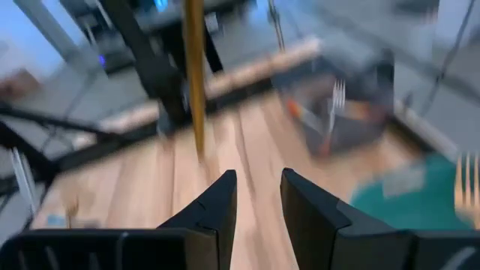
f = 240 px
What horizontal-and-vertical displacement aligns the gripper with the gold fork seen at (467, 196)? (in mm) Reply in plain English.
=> Just 212 millimeters to the right and 81 millimeters down.
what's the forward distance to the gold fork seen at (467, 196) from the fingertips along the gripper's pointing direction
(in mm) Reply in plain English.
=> The gold fork seen at (467, 196) is 103 millimeters ahead.
